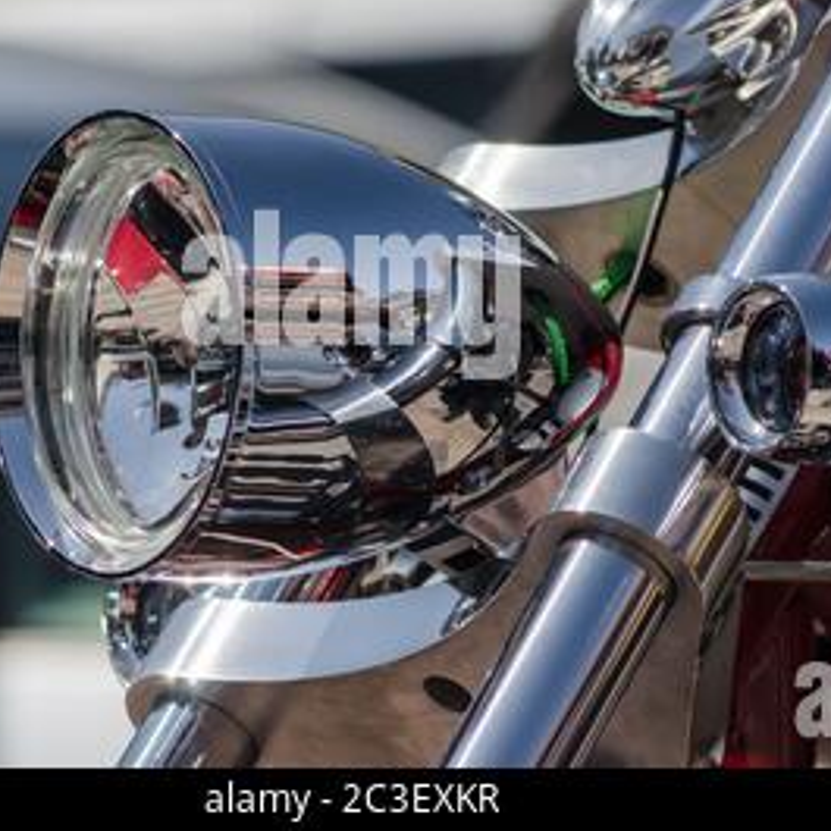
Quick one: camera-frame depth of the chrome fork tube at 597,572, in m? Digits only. 1.94
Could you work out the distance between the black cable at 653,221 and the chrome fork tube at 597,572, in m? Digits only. 0.31
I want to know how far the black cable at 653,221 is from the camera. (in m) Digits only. 2.22
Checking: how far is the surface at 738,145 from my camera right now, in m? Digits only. 2.20
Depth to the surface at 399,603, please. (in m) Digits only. 2.07
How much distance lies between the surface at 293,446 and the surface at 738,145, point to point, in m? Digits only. 0.33
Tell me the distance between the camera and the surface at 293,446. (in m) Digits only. 1.95
